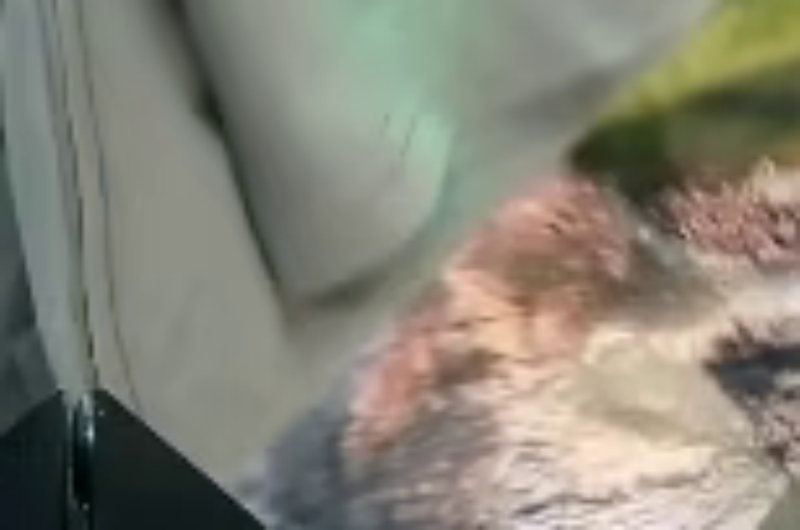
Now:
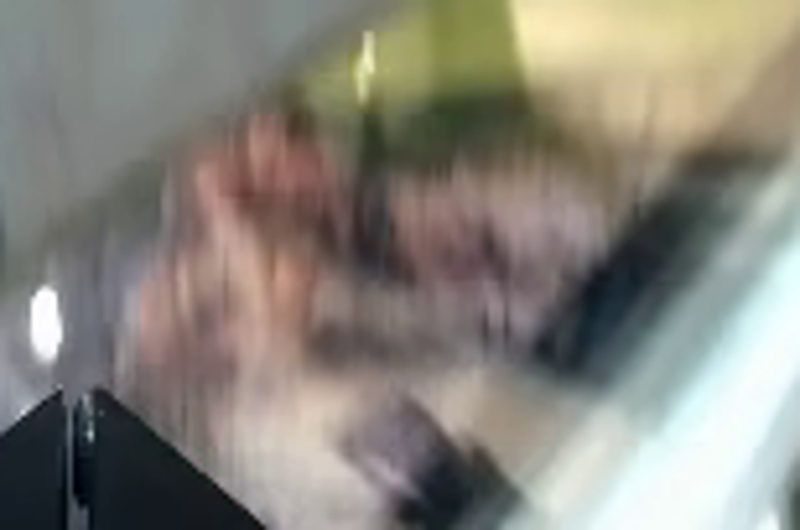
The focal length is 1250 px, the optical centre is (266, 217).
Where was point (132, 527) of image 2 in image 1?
on the gripper
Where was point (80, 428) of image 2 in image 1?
on the gripper
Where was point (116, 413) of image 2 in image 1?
on the gripper
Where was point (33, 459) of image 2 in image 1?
on the gripper
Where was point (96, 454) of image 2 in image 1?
on the gripper
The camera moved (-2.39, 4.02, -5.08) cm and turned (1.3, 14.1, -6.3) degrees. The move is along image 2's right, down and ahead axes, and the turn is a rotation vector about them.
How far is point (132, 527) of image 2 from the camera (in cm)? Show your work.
Same point in image 1: it moves with the camera, so can't triangulate
Estimated depth ≈ 11.9 cm
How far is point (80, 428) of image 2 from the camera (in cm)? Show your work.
Same point in image 1: it moves with the camera, so can't triangulate
Estimated depth ≈ 14.8 cm
